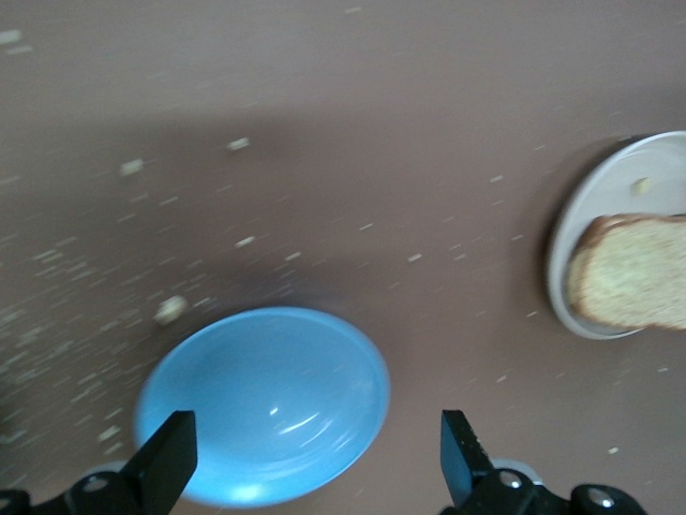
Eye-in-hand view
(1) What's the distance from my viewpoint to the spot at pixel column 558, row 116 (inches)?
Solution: 13.1 inches
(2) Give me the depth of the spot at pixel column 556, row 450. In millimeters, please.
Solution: 500 millimeters
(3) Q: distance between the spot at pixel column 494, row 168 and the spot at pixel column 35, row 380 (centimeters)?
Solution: 38.5 centimeters
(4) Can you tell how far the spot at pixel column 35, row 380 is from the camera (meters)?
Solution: 0.302 meters
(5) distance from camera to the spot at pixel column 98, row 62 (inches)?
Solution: 9.5 inches
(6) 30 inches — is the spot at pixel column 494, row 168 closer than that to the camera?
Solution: Yep
